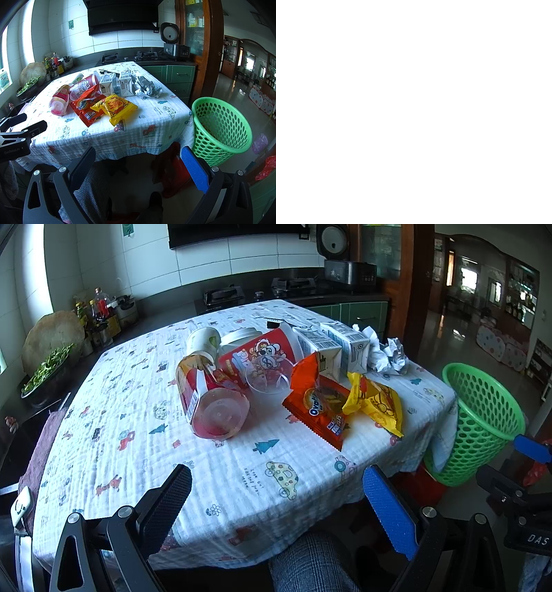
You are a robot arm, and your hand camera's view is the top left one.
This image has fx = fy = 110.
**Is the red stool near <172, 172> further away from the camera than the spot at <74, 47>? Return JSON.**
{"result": false}

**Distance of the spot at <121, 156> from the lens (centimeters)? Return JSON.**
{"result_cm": 30.9}

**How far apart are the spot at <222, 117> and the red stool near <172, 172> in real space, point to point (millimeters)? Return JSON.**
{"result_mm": 413}

